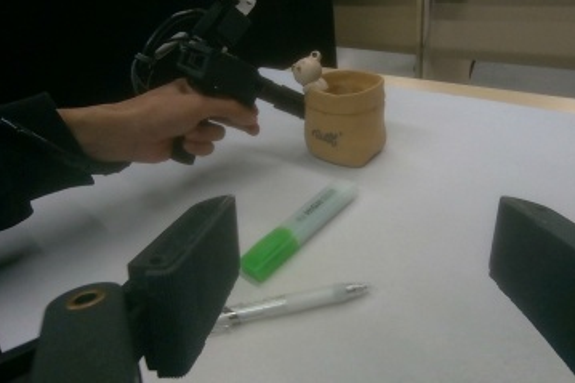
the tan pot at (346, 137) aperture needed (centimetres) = 8
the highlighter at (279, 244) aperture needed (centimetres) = 2
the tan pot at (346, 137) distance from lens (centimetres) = 33
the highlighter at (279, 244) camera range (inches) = 10
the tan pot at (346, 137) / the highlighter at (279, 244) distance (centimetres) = 13
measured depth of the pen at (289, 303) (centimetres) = 22
